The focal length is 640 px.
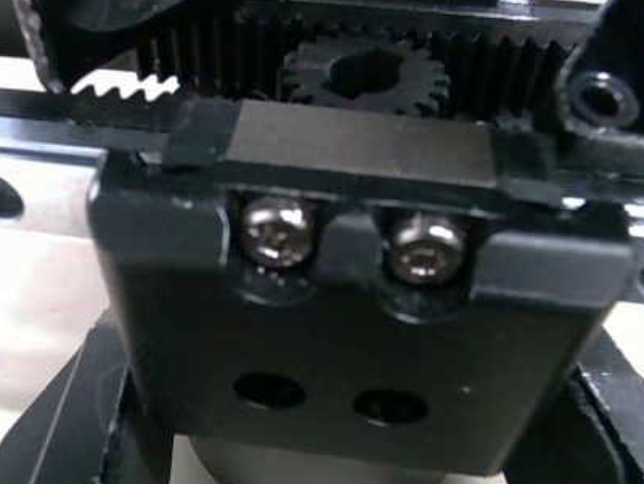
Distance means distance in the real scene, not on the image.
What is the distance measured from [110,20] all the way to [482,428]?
0.167 ft

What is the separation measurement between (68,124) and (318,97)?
0.074ft

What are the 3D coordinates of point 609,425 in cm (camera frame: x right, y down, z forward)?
(2.8, 1.8, 6.3)

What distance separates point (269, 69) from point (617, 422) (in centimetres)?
5.1

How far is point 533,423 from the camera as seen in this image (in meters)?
0.056

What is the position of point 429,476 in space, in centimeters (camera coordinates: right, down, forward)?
(1.3, 2.8, 7.7)

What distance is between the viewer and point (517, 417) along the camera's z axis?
5.5cm

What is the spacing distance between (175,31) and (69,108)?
0.58 inches

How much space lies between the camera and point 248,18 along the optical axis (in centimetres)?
6.5

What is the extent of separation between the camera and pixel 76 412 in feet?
0.203

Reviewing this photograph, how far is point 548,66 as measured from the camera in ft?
0.226

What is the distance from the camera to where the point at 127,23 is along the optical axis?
60mm

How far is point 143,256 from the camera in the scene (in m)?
0.048

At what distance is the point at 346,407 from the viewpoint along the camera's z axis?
0.185 feet

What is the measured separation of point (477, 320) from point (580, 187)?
1.5cm

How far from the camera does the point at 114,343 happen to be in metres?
0.069

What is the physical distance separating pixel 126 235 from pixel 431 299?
2.5 centimetres

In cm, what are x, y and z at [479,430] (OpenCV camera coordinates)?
(1.4, 1.7, 5.6)
